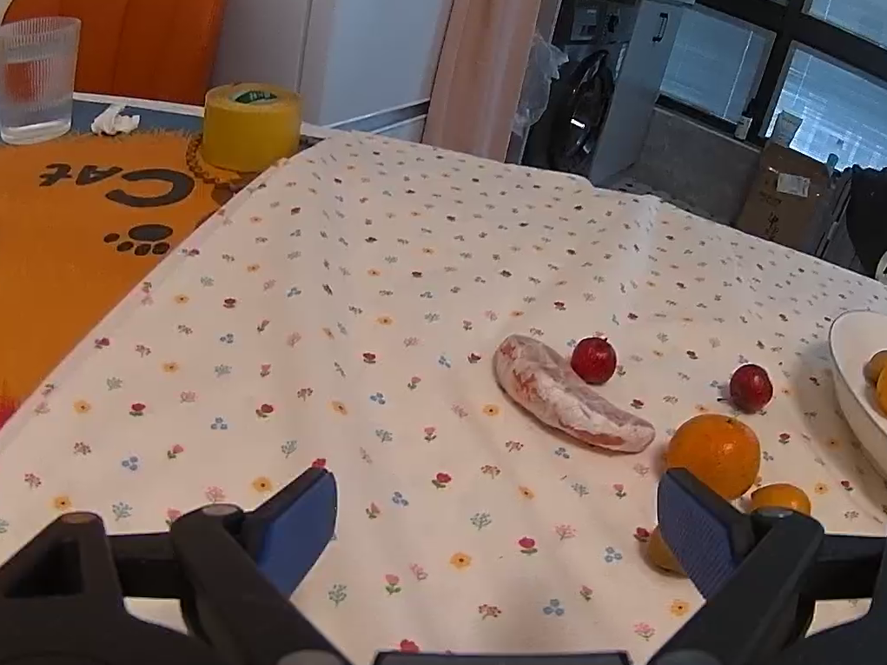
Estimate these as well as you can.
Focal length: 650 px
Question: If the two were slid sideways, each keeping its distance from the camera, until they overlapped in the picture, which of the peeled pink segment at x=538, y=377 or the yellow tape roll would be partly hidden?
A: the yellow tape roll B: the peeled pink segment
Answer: A: the yellow tape roll

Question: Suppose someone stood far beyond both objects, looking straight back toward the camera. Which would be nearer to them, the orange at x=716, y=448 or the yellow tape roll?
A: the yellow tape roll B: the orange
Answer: A: the yellow tape roll

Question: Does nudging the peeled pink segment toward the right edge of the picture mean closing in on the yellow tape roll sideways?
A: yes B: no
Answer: B: no

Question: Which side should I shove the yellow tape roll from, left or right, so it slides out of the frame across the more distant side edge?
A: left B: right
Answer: A: left

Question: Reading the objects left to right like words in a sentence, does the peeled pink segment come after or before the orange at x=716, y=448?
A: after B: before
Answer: B: before

